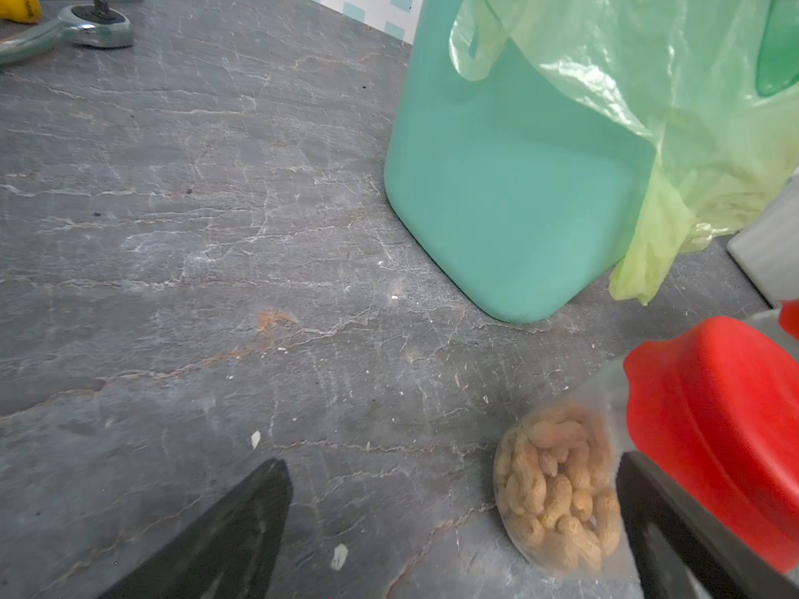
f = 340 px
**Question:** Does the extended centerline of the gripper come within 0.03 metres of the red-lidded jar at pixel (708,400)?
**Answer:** Nope

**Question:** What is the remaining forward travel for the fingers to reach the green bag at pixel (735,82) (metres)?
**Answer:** 0.063 metres

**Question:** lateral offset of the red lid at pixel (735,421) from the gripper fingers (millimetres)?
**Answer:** Right 76 millimetres

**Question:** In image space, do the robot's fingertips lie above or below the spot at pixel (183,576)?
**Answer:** Above

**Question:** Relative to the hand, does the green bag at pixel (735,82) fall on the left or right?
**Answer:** Right

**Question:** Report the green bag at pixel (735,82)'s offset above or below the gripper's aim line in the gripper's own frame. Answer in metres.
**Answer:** Up 0.096 metres

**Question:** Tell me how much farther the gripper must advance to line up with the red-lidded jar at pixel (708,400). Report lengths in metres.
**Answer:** 0.009 metres

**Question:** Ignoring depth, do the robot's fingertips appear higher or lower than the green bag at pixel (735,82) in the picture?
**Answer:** Lower

